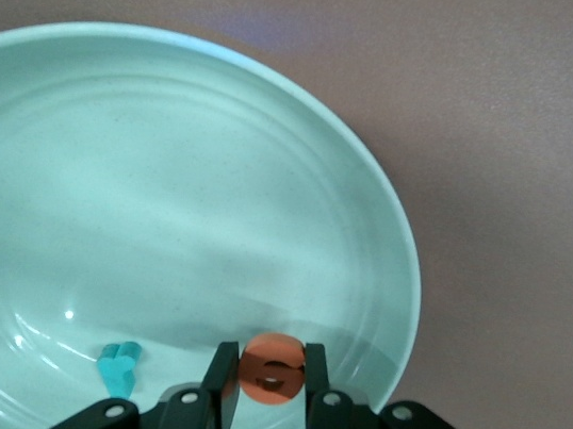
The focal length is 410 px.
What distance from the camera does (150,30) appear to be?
4.35 inches

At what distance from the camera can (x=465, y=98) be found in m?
0.146

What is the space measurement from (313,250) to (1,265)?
11.5cm

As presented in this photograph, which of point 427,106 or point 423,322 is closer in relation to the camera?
point 427,106

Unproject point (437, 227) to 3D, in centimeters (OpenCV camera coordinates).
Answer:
(6.1, 0.5, 16.5)

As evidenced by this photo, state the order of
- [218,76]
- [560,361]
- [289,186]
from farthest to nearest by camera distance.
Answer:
[560,361]
[289,186]
[218,76]

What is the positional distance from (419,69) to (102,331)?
0.519ft

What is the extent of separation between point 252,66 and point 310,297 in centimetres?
9.2

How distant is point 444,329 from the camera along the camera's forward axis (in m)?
0.184

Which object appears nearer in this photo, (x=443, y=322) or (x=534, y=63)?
(x=534, y=63)

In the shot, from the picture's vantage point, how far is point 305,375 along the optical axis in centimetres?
13.4

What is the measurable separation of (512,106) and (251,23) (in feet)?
0.322

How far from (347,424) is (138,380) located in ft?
0.359

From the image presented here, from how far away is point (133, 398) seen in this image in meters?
0.183

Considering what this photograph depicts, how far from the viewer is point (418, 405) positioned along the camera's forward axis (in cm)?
11.0

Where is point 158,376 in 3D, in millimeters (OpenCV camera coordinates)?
(-55, 70, 179)

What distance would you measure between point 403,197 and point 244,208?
61 mm

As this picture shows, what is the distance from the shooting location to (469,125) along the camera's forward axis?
0.150 meters

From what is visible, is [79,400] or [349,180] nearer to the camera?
[349,180]

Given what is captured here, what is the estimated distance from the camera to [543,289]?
17.8 centimetres

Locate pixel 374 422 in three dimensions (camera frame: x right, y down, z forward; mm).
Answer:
(24, 58, 112)

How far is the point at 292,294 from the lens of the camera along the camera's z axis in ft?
0.544

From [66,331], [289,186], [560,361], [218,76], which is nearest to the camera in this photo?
[218,76]
